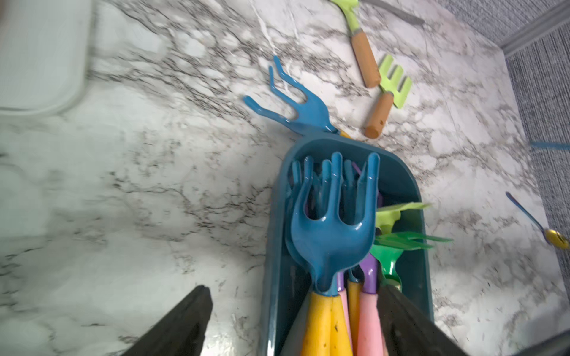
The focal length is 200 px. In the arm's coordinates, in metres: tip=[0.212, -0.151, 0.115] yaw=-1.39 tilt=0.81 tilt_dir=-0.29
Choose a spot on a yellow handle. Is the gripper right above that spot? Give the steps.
Yellow handle: at (319, 318)
Going straight down, the gripper lands at: (243, 263)
Offset right in the image ≈ 0.038 m
Offset up in the image ≈ -0.027 m
Image right, in the arm's axes = (cos(yaw), sin(yaw)) = (cos(-1.39), sin(-1.39)) = (0.180, -0.984)
Image up, in the arm's axes = (-sin(yaw), cos(yaw)) = (0.984, 0.180)
Move = offset right × image right + offset up × image up = 0.038 × (0.180, -0.984) + (-0.027) × (0.984, 0.180) = (-0.020, -0.042) m
Target = tip + move = (0.212, -0.151) + (-0.020, -0.042) = (0.192, -0.193) m
Length of the move = √((-0.020)² + (-0.042)²) = 0.047 m
Lined up (within 0.02 m)? 0.047 ≥ 0.02, so no
